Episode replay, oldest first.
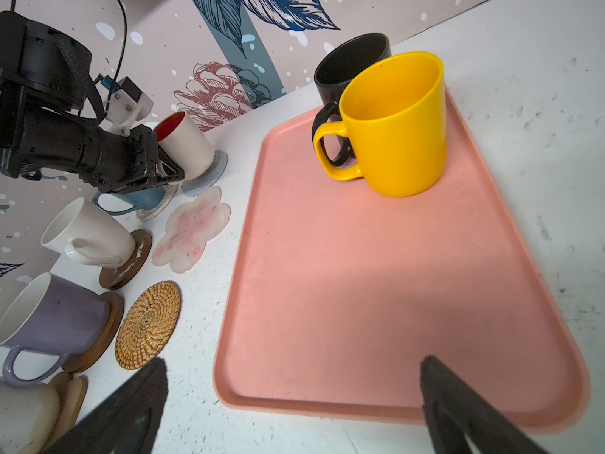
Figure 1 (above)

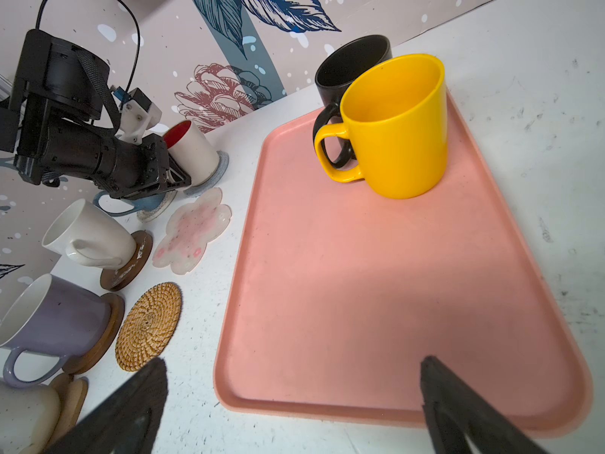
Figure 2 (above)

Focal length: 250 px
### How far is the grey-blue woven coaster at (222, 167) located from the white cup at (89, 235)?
8.9 inches

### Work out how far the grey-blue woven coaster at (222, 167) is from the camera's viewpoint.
18.4 inches

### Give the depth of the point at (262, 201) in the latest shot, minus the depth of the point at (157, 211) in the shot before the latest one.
-4.9 inches

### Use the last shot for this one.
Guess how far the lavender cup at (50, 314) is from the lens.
11.8 inches

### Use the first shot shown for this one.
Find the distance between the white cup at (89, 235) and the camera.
14.4 inches

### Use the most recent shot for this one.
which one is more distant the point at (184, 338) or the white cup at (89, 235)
the white cup at (89, 235)

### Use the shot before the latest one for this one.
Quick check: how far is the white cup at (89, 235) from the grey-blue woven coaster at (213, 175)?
8.1 inches

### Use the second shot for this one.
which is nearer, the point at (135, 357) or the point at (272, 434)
the point at (272, 434)

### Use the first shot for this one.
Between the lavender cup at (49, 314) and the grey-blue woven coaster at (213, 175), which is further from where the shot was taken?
the grey-blue woven coaster

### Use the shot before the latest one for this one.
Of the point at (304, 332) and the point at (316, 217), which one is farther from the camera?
the point at (316, 217)

